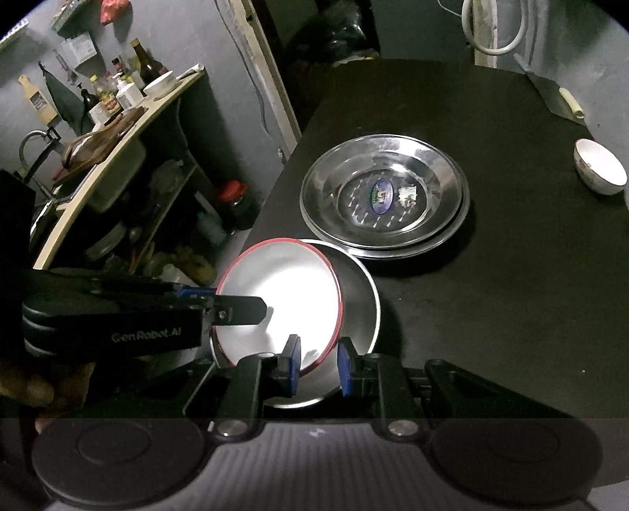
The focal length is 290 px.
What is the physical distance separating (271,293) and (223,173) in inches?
53.10

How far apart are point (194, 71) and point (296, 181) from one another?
91.7 centimetres

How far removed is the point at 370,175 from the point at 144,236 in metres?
1.004

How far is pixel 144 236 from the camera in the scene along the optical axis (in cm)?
98.9

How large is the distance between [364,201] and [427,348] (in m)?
0.160

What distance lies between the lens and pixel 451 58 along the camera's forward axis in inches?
34.51

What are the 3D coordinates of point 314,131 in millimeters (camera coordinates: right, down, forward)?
(-5, -211, 401)

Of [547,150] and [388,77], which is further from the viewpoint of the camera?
[388,77]

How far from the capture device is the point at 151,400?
6.0cm

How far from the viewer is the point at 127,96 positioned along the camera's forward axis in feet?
2.737

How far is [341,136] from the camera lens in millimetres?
378

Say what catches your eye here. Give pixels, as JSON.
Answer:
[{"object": "small white bowl", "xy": [600, 167]}]

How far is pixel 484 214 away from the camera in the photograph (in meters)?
0.263

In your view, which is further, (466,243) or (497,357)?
(466,243)

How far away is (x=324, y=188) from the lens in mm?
298

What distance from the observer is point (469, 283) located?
0.233 meters

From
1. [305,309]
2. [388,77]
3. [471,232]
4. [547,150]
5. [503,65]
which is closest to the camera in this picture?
[305,309]

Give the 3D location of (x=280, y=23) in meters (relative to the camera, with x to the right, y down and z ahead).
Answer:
(-0.234, -1.543, 1.299)
